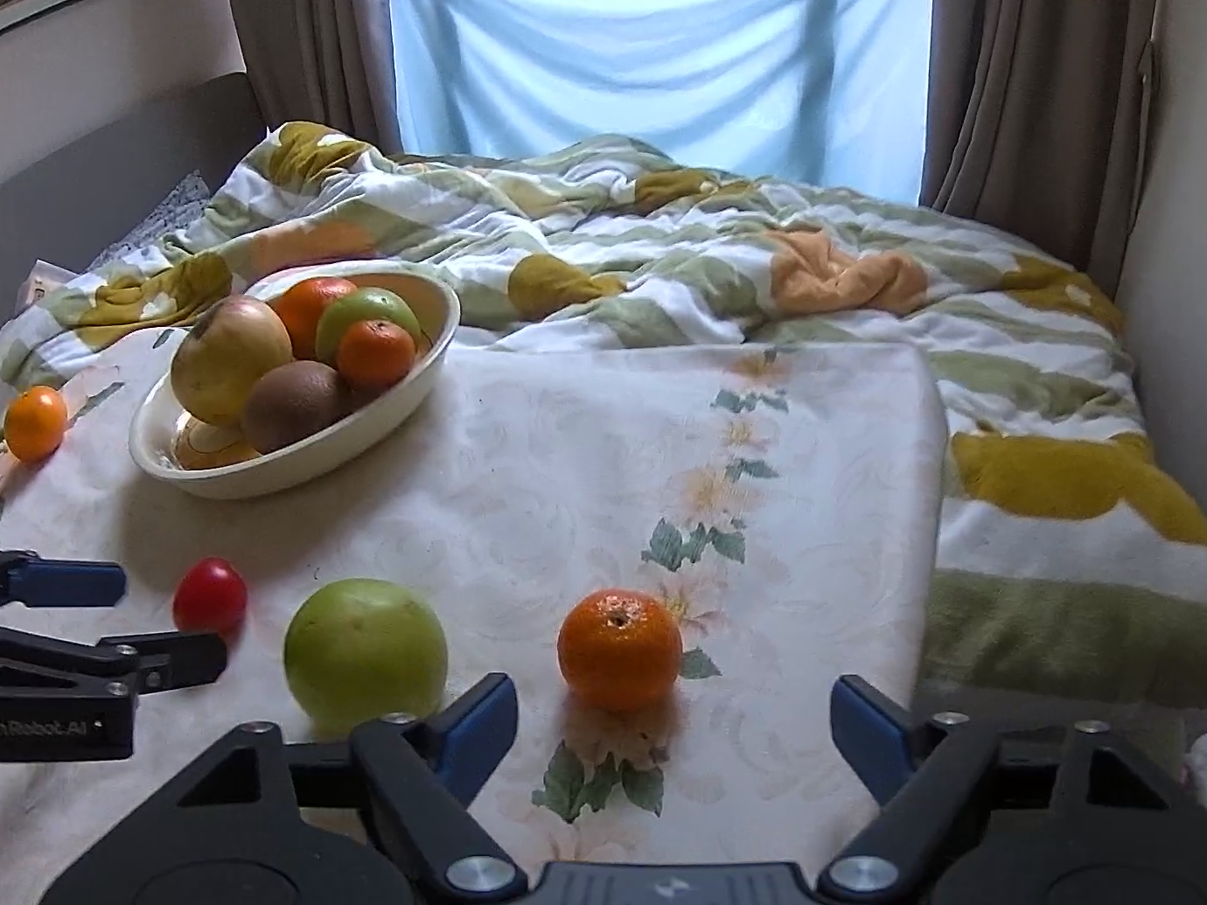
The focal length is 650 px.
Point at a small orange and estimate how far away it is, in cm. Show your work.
Position in the image: (618, 642)
Edge pixels: (557, 650), (681, 650)
Apparent size = 681 − 557 = 124 px
Actual size ≈ 3.6 cm
Depth = focal length × actual size ÷ apparent size = 650 × 3.6 ÷ 124 = 18.9 cm
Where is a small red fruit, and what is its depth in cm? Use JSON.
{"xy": [211, 598], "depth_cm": 19.6}
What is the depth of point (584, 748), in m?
0.183
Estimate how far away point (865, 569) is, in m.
0.217
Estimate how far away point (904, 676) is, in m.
0.183
